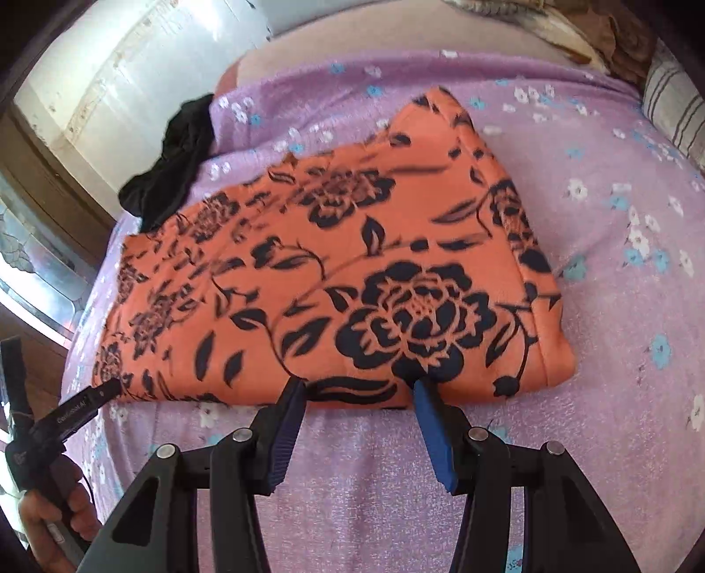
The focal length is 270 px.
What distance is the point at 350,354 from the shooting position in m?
0.126

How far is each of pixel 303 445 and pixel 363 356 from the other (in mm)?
66

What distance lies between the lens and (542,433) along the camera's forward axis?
100 millimetres

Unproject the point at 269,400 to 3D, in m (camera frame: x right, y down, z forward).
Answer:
(-0.047, 0.049, 0.135)

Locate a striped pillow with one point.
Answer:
(674,110)

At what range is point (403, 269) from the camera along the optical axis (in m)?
0.141

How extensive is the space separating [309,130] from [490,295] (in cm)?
35.9

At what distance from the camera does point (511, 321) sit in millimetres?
106

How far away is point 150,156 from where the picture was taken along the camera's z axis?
0.658 metres

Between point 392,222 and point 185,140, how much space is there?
62.3 cm

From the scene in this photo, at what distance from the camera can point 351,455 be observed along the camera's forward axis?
0.128 m

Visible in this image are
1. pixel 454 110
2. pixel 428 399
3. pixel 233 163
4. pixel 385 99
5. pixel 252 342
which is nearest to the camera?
pixel 428 399

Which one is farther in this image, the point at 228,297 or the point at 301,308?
the point at 228,297

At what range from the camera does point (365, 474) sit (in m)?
0.120

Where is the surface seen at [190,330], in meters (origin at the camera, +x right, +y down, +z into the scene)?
(-0.121, 0.015, 0.171)

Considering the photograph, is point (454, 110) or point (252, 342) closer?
point (252, 342)

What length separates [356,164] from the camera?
0.219 m

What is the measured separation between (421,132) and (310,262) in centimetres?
15.4
